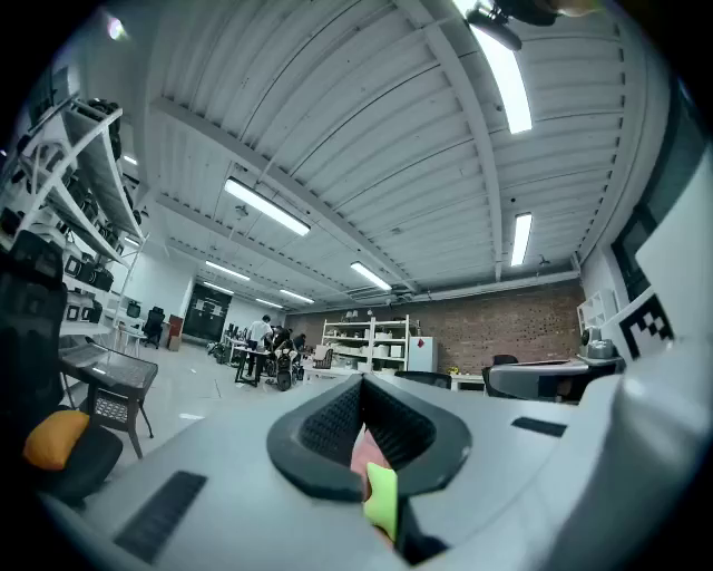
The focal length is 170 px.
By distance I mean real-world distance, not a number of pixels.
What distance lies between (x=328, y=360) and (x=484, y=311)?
329.5cm

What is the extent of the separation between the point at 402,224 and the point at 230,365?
5.46 metres

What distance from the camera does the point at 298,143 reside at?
1.31 metres

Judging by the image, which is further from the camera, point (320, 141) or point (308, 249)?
point (308, 249)

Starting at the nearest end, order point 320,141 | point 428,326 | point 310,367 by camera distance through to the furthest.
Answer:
point 320,141
point 310,367
point 428,326

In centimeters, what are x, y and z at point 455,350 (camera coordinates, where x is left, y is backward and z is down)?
(-208.7, -327.6, 134.9)

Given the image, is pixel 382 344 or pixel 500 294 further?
pixel 382 344

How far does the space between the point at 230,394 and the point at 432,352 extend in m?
3.75

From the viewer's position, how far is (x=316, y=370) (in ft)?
6.85

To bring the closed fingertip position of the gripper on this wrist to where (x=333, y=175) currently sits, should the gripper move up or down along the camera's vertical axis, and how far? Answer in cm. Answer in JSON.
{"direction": "up", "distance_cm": 133.7}

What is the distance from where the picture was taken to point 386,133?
1.18 metres

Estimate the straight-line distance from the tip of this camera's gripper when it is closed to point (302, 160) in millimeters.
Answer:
2088

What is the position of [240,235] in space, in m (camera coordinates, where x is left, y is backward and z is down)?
(2.340, -2.809, -1.046)

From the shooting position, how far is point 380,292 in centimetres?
434.5

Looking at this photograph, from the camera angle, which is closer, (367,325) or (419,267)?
(419,267)

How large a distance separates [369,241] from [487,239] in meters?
1.95

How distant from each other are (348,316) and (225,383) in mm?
3438

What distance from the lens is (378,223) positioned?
2.36m

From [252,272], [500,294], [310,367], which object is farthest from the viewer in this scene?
[252,272]

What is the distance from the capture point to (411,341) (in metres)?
3.40

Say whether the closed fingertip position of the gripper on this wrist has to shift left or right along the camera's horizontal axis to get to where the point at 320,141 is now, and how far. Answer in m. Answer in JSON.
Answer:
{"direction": "left", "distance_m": 0.389}

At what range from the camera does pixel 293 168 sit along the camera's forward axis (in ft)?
5.23

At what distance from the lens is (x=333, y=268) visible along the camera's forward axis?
3.90m

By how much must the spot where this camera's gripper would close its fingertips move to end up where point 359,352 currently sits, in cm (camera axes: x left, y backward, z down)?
(1.7, -405.7, 159.0)

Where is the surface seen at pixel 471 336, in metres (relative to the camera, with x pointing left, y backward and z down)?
(-2.399, -3.145, 1.008)

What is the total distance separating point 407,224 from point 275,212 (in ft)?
5.81

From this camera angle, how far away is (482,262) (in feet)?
9.37
